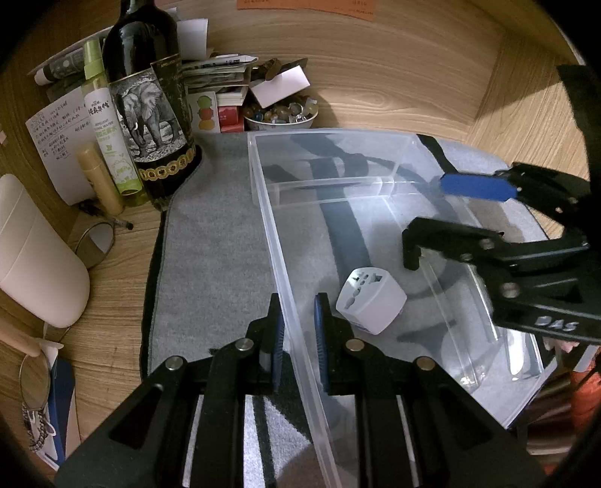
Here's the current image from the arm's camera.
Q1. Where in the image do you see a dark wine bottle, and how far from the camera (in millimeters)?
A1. (150,112), 137 millimeters

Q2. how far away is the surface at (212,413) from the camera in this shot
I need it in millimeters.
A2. 46 millimeters

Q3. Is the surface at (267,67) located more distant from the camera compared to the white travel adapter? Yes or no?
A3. Yes

